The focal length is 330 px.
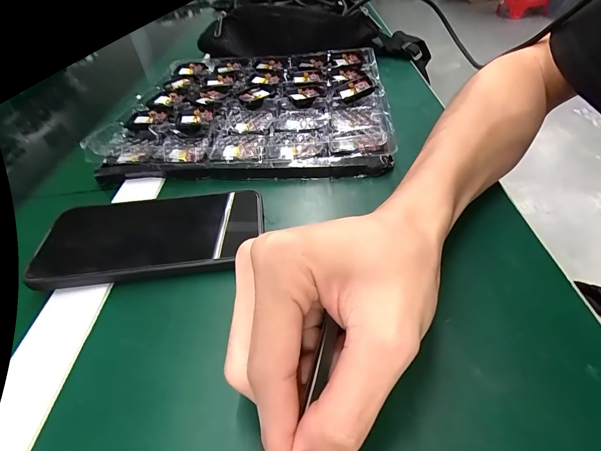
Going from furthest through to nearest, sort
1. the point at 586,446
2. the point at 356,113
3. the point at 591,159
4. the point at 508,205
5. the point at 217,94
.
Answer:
1. the point at 591,159
2. the point at 217,94
3. the point at 356,113
4. the point at 508,205
5. the point at 586,446

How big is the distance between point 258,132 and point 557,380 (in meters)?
0.304

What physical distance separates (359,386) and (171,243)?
0.174m

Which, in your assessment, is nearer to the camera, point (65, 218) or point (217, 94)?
point (65, 218)

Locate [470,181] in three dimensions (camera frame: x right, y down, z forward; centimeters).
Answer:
(11.2, -2.9, 22.0)

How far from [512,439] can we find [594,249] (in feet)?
4.450

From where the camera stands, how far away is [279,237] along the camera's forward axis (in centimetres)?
13.8

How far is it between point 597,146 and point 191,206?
1.782 meters

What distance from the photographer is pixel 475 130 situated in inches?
9.48

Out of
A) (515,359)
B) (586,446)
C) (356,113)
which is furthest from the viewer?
(356,113)

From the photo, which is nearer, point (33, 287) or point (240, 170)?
point (33, 287)

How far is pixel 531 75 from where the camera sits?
287mm

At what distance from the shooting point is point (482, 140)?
23.8 cm

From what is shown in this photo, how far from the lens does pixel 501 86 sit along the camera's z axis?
27.0cm

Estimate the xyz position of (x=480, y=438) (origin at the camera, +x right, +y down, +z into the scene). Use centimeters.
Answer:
(8.3, 9.8, 15.3)

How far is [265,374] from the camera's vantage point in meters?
0.126

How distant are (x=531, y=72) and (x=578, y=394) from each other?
0.843 ft

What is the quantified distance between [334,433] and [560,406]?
0.403 feet

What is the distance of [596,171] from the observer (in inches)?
56.21

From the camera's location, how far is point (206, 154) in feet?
1.035

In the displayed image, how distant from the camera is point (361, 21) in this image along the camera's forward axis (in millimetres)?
497

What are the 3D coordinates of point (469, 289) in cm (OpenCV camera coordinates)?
(10.3, 3.9, 20.4)

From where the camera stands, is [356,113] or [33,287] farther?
[356,113]
